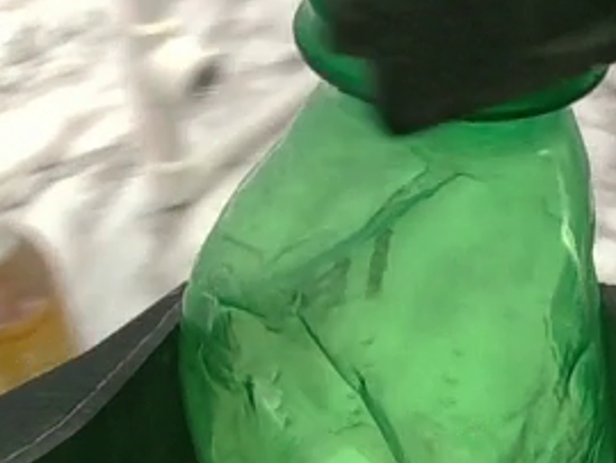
* **sensor-to-spot at pixel (265, 299) distance:** 11.0 cm.
* **farther of the spot at pixel (400, 53) and the spot at pixel (258, 226):** The spot at pixel (258, 226).
* **the spot at pixel (384, 281) distance to camera:** 10.5 cm.
* **the spot at pixel (156, 267) range from camera:** 64.8 cm.
